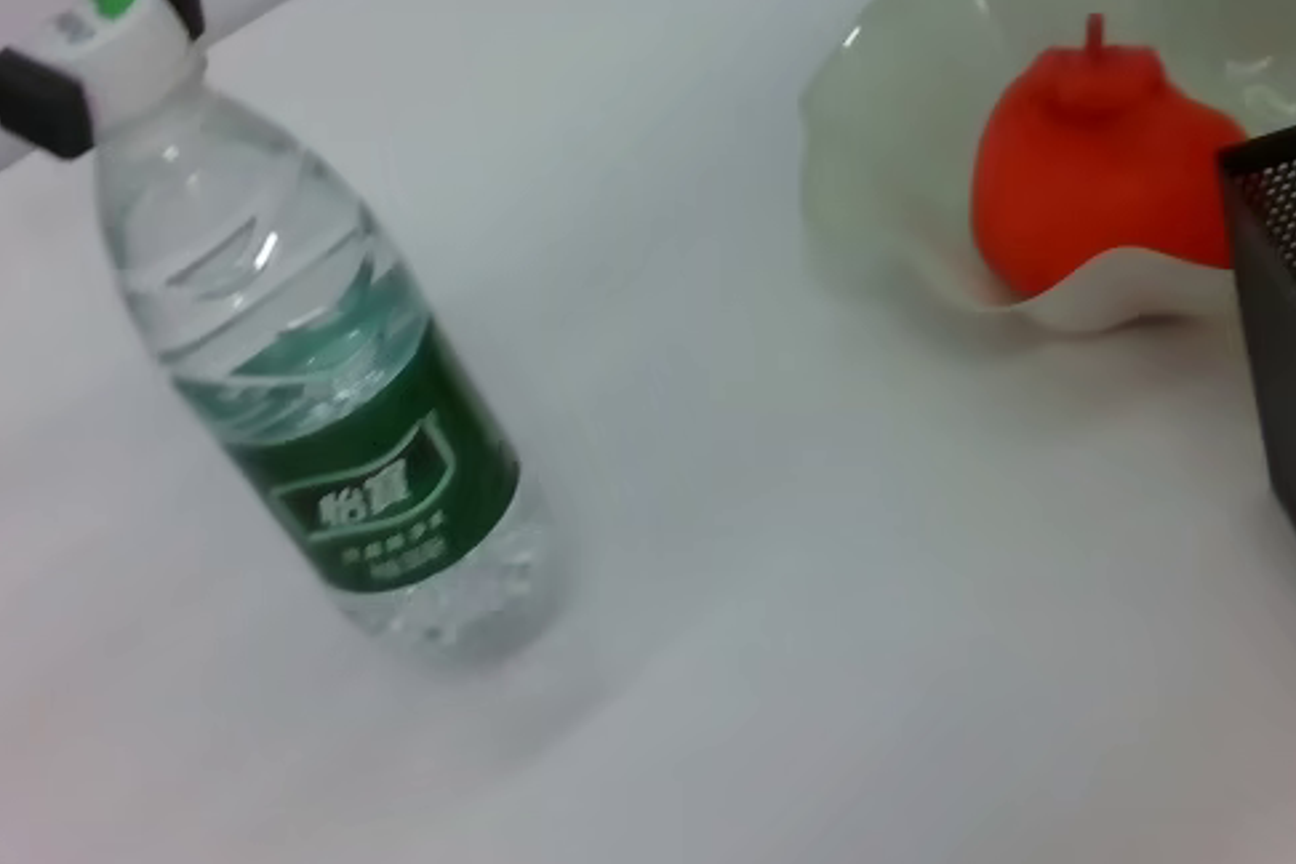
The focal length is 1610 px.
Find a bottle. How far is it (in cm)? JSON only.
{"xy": [276, 305], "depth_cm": 38.2}
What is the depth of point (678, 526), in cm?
49.3
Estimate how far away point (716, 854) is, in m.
0.40
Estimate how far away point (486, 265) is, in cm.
64.4
